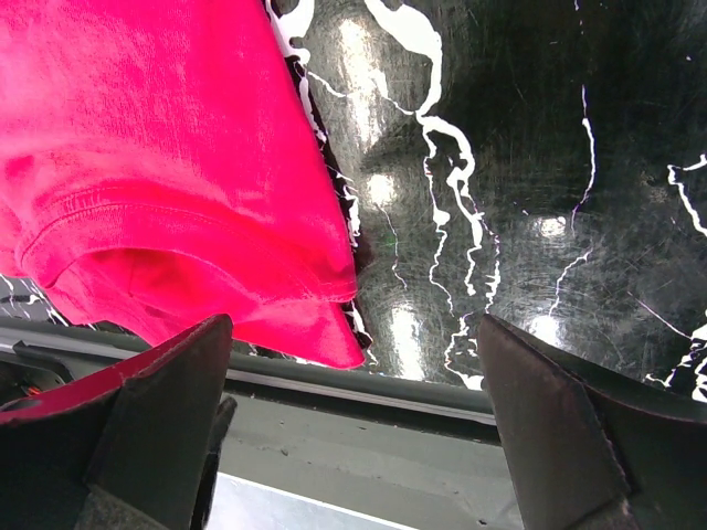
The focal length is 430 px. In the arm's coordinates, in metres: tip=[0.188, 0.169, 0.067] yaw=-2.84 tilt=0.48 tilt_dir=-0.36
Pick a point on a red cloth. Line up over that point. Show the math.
Red cloth: pixel (168, 199)
Where the gripper would land: (403, 246)
Offset right in the picture ≈ -0.101 m
Offset up in the picture ≈ 0.020 m
Picture right, in the arm's axes = (cos(yaw), sin(yaw)) = (cos(-2.84), sin(-2.84)) = (-0.955, -0.297)
Picture up, in the arm's axes = (-sin(yaw), cos(yaw)) = (0.297, -0.955)
Move = offset right × picture right + offset up × picture up = -0.101 × (-0.955, -0.297) + 0.020 × (0.297, -0.955) = (0.102, 0.011) m
Target = tip + move = (0.188, 0.169) + (0.102, 0.011) = (0.290, 0.180) m
Distance to move = √(0.102² + 0.011²) = 0.103 m
Lined up before the move (within 0.02 m)? 0.103 ≥ 0.02, so no
